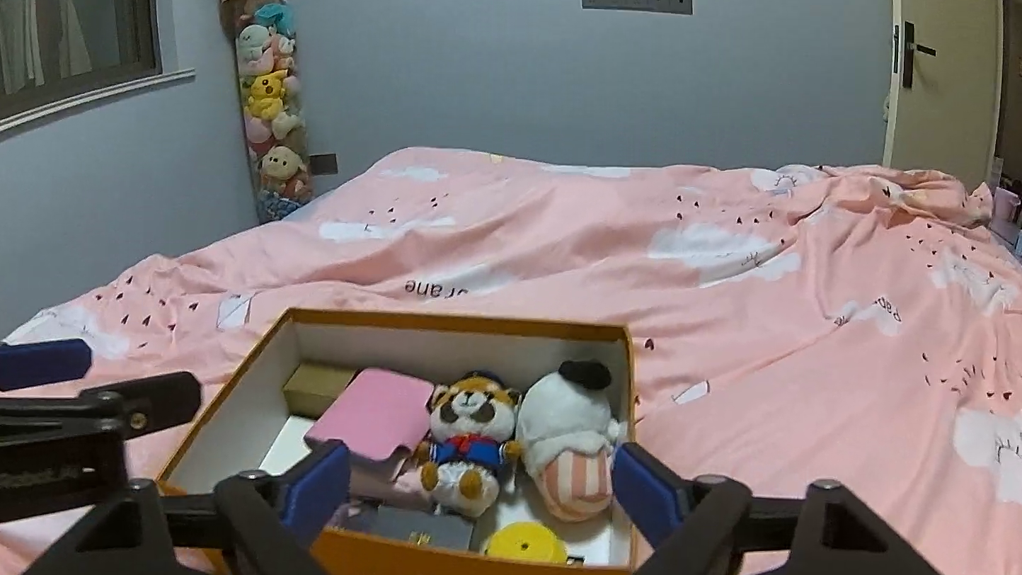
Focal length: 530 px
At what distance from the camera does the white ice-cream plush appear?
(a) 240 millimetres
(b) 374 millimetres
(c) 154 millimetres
b
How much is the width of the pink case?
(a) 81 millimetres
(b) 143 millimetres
a
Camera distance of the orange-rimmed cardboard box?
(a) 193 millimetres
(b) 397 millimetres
b
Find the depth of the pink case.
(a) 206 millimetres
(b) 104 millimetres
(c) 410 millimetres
c
